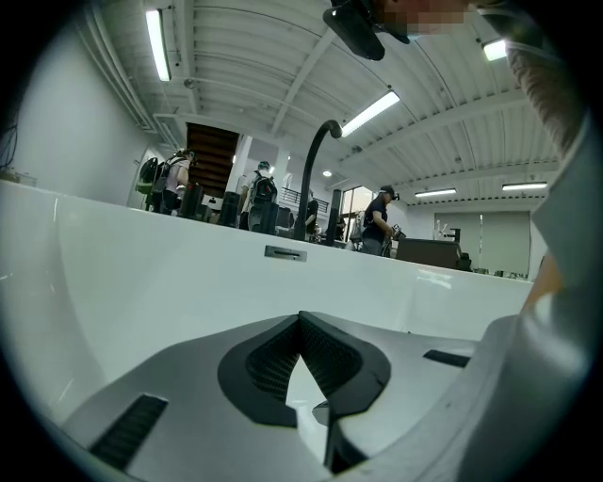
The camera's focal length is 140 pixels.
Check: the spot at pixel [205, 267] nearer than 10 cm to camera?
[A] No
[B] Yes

[A] No

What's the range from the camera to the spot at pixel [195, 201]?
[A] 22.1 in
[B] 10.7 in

[B] 10.7 in

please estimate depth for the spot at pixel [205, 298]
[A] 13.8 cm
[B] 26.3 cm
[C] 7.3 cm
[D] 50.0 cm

[B] 26.3 cm

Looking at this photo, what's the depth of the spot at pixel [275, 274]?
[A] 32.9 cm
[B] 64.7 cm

[A] 32.9 cm

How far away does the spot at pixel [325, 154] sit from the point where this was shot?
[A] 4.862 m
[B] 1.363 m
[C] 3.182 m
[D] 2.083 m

[C] 3.182 m

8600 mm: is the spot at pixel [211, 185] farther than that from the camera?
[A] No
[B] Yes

[A] No

